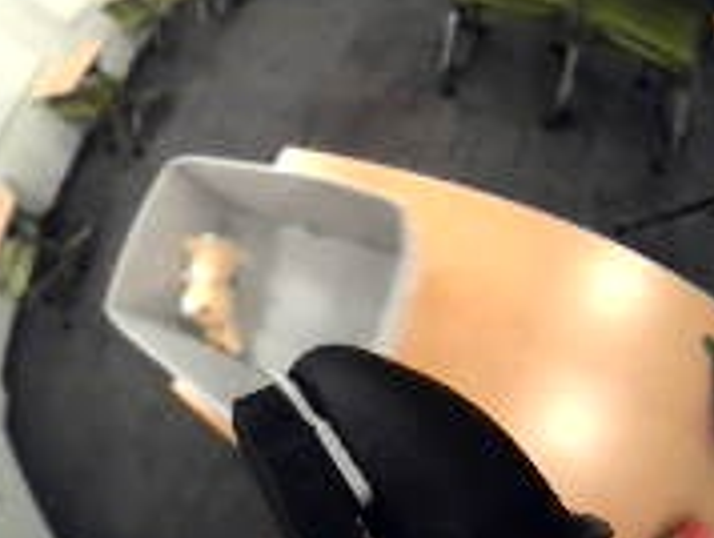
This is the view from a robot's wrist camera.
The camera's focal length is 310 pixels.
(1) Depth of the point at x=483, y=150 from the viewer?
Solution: The camera is 133 cm from the point at x=483, y=150.
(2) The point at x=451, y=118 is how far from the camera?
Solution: About 139 cm from the camera.
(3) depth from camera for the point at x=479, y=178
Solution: The depth is 130 cm.
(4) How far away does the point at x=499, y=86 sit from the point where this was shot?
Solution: Estimated at 138 cm.
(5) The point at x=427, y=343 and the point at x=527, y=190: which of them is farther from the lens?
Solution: My answer is the point at x=527, y=190.
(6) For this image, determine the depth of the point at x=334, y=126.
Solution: Estimated at 152 cm.
